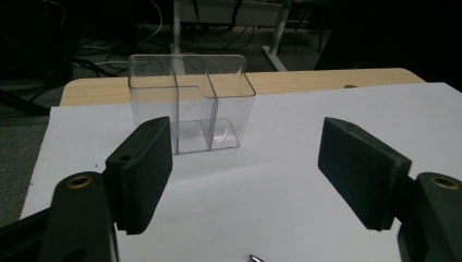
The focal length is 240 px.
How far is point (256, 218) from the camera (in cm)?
24.8
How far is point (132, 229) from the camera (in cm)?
7.4
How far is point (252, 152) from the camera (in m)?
0.311
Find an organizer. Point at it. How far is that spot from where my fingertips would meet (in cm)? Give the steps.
Where the fingertips would meet: pixel (252, 135), depth ≈ 11.2 cm
Organizer: pixel (190, 87), depth ≈ 23.1 cm
Ahead = object depth − fingertip depth = 23.1 − 11.2 = 11.9 cm
Right of the fingertips ≈ -5.0 cm
Down from the fingertips ≈ -4.4 cm
Straight-line distance = √(ahead² + right² + down²) = √(11.9² + (-5.0)² + (-4.4)²) = 13.6 cm
